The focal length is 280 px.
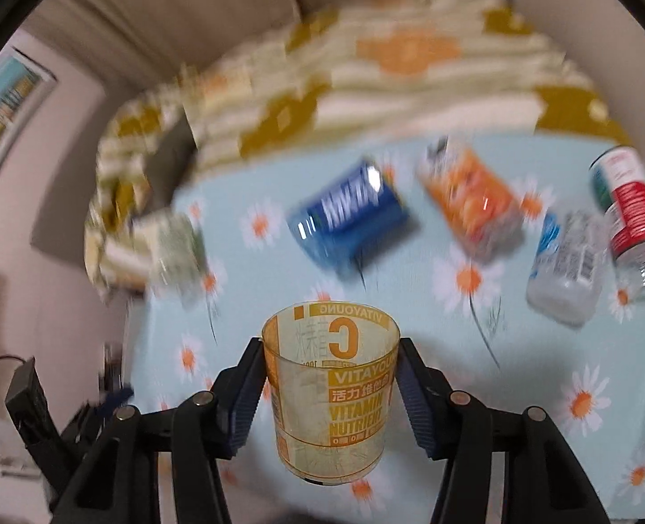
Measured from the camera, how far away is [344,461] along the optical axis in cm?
9.4

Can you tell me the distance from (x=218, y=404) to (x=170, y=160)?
34.48 inches

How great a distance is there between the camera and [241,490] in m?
0.216

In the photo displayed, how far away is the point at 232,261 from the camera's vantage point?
1.037 feet

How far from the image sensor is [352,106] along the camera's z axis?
0.533m

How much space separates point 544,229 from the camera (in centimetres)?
15.6

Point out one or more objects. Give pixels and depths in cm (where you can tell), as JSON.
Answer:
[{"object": "daisy tablecloth", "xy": [529, 395], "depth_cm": 15.1}, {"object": "clear cup", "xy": [566, 265]}]

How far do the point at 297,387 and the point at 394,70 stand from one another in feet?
2.373

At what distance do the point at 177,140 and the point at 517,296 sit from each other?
948mm

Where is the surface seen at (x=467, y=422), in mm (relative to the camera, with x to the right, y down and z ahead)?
(42, 46, 61)

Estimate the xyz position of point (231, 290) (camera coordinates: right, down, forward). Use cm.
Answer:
(-10.5, 3.2, 30.4)

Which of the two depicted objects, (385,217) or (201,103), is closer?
(385,217)

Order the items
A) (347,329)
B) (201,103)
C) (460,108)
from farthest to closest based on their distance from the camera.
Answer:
(201,103) → (460,108) → (347,329)

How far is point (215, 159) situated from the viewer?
0.731m

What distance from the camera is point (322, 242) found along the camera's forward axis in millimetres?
206

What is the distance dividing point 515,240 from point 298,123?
0.552 meters

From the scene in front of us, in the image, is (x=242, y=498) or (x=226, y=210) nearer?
(x=242, y=498)

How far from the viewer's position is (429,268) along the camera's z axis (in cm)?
22.0
